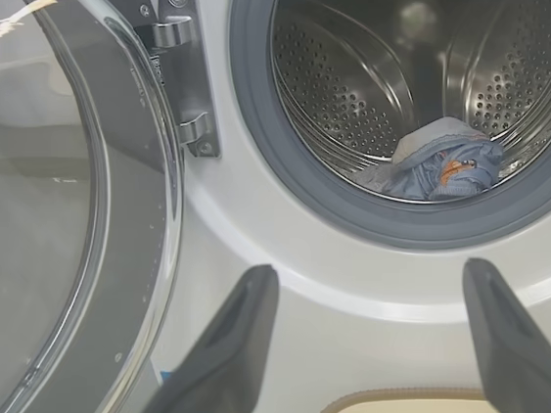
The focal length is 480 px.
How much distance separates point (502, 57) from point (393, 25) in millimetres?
169

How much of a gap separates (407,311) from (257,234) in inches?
6.72

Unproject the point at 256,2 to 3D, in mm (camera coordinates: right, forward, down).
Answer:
(-12, 381, -156)

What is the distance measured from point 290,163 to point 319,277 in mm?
125

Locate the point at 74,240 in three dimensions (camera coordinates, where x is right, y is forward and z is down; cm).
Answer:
(-11.6, 31.6, 2.1)

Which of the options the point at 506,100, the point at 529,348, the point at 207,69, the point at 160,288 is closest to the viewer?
the point at 529,348

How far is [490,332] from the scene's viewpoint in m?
0.077

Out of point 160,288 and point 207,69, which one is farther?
point 207,69

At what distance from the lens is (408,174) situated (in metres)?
0.540

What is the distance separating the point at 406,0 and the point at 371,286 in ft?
1.436

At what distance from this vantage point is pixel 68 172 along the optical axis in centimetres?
30.2

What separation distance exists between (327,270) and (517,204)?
19.7cm

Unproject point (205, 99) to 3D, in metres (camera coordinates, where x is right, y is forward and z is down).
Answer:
(-0.055, 0.420, -0.088)

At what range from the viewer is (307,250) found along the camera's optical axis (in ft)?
1.563

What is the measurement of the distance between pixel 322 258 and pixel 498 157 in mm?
217

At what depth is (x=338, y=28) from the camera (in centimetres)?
72.2

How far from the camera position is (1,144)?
0.887 ft

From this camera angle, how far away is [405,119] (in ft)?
2.407

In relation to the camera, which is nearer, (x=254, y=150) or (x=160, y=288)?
(x=160, y=288)

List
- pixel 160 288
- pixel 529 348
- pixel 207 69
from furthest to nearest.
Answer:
pixel 207 69, pixel 160 288, pixel 529 348

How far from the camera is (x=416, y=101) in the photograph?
720mm

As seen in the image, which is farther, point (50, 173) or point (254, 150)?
point (254, 150)

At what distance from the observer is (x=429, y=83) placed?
0.706 m
